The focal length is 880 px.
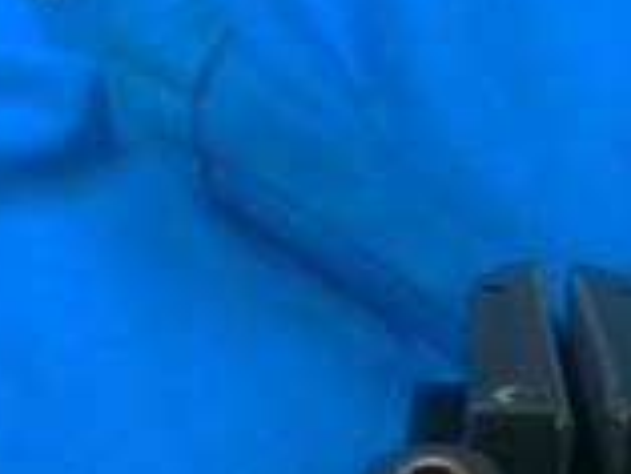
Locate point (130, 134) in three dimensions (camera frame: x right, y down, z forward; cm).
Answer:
(-2.5, -1.4, 13.0)

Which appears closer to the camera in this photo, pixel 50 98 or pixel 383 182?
pixel 383 182

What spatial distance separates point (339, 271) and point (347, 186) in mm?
11

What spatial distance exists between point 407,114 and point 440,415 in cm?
5.9

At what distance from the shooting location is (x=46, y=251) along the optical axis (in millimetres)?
116

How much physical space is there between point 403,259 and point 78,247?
41 millimetres

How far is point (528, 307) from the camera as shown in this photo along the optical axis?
0.284ft

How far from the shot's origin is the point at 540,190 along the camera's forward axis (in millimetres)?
116

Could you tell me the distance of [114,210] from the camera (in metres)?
0.121

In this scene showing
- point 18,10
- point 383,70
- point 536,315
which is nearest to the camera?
point 536,315

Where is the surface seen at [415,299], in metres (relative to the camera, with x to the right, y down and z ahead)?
(0.012, 0.007, 0.103)

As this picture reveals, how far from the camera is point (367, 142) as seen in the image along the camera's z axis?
0.404ft

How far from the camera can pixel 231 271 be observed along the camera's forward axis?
4.39 inches

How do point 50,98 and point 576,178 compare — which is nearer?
point 576,178

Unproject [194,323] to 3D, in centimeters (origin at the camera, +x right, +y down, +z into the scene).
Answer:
(-1.4, 1.0, 10.6)

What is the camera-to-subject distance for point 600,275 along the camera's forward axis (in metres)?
0.091

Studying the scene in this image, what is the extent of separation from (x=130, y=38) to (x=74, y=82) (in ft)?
0.036

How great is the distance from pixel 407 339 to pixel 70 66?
0.238ft

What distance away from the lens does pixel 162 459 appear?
0.098 m

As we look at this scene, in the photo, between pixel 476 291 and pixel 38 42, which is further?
pixel 38 42

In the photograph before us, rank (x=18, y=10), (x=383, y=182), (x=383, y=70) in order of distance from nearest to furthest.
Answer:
(x=383, y=182), (x=383, y=70), (x=18, y=10)

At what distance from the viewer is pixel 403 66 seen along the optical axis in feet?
0.443
